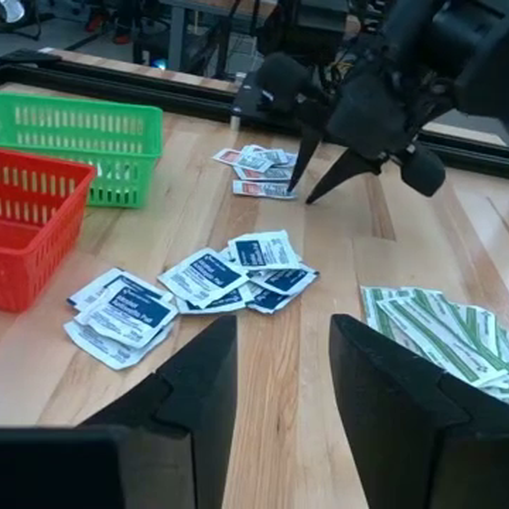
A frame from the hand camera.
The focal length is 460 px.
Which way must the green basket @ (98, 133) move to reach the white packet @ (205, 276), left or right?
Right

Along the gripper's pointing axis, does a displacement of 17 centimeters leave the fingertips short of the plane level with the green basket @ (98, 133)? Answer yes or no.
Yes

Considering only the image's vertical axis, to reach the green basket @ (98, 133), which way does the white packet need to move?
Up

